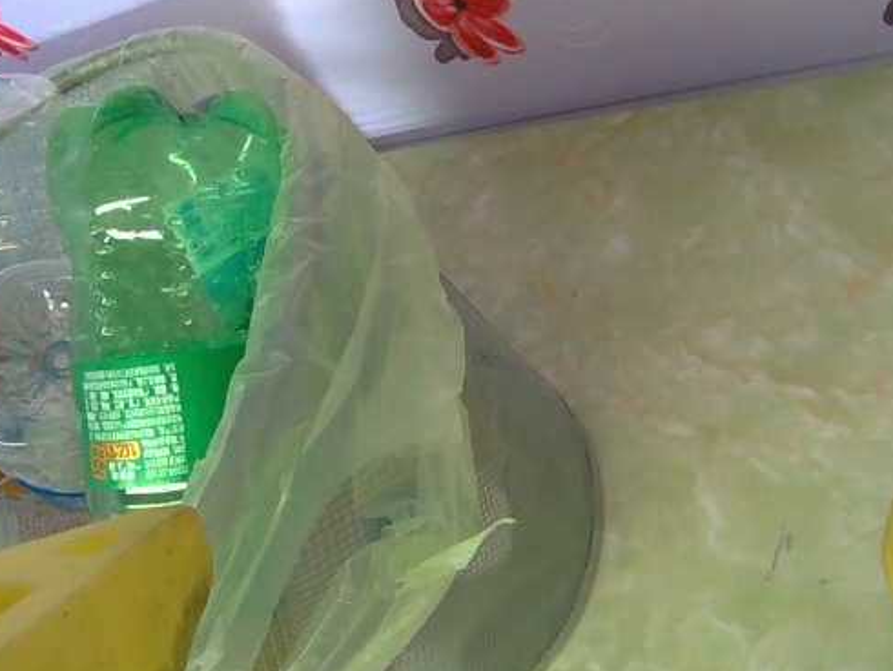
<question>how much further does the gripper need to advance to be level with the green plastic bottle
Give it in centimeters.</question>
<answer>10.3 centimeters</answer>
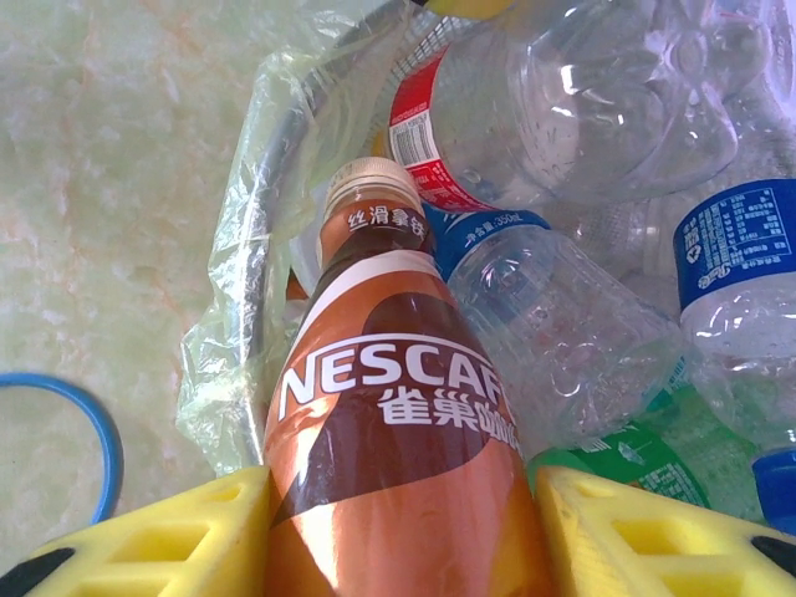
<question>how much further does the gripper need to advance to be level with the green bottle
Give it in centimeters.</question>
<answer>6.4 centimeters</answer>
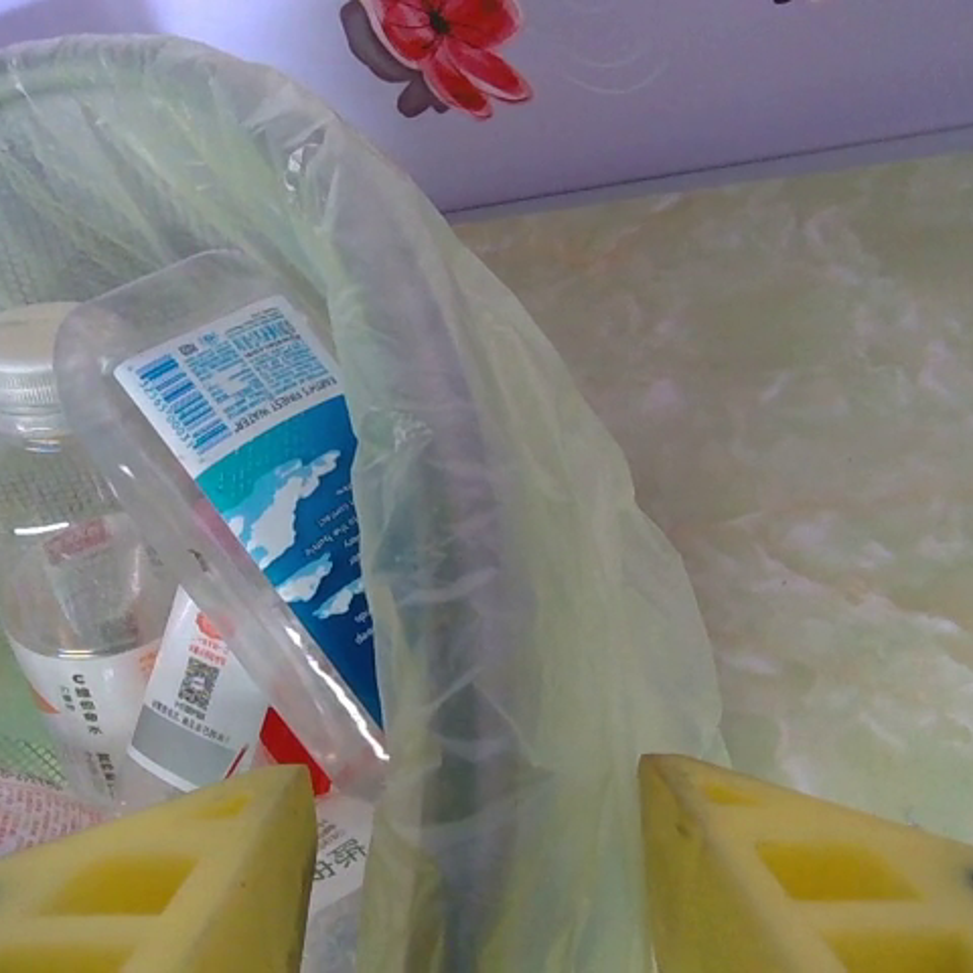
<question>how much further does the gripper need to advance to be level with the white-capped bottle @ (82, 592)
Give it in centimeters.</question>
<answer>12.2 centimeters</answer>
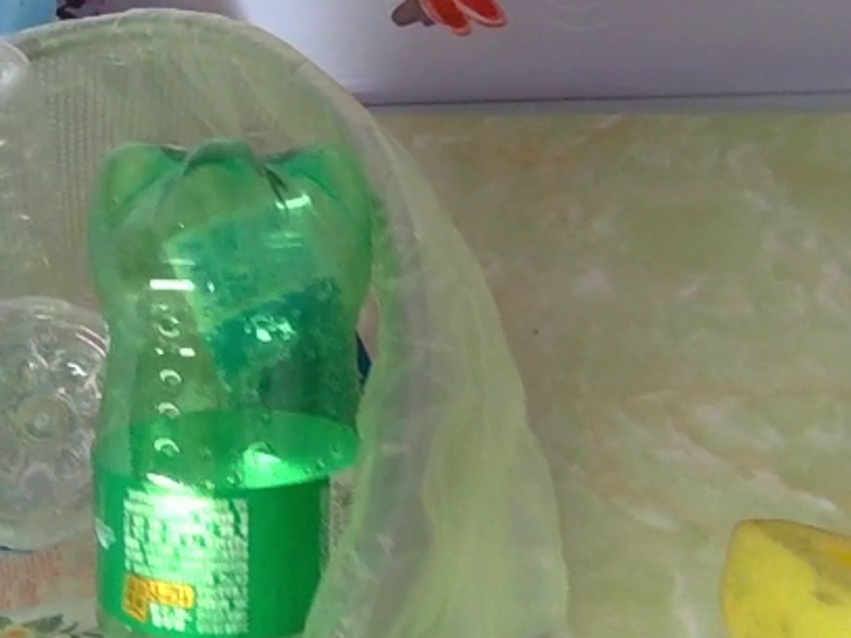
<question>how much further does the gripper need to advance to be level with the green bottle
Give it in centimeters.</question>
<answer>7.8 centimeters</answer>
